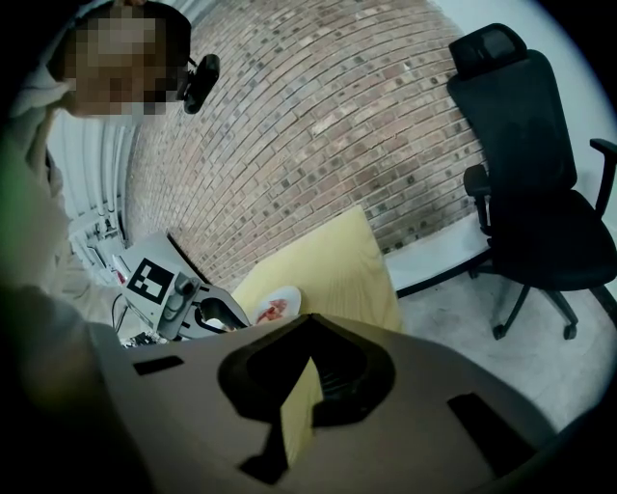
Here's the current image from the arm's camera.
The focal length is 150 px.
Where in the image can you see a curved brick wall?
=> 318,124
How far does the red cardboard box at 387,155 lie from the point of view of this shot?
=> I can't tell, because I don't see any red cardboard box.
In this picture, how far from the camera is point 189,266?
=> 123.8 cm.
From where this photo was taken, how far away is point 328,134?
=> 56.5 cm.
